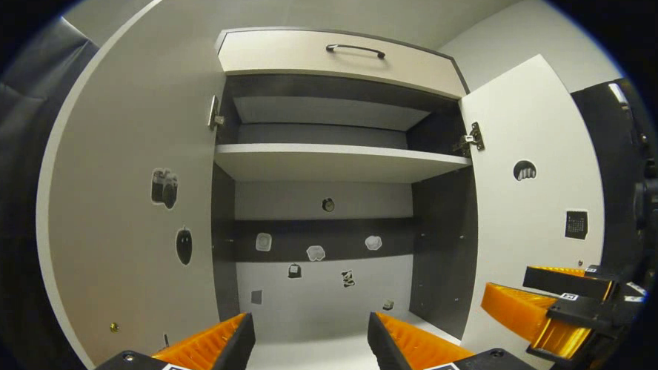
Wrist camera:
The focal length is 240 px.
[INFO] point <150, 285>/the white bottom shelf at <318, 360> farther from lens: The white bottom shelf at <318, 360>
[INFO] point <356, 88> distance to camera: 43cm
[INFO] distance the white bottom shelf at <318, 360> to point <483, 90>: 71cm
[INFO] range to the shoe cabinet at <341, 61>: 38cm
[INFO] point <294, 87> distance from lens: 42cm
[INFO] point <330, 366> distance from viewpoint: 35cm
